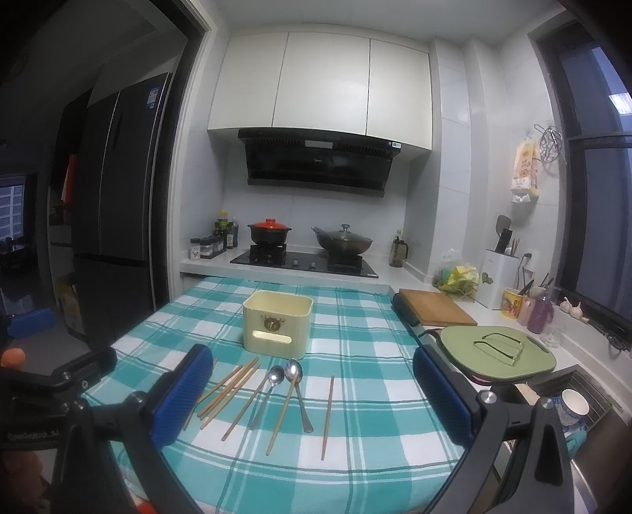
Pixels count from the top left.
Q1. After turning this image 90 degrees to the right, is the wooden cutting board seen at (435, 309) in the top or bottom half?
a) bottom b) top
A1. a) bottom

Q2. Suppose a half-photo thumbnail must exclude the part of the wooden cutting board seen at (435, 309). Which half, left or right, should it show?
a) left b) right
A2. a) left

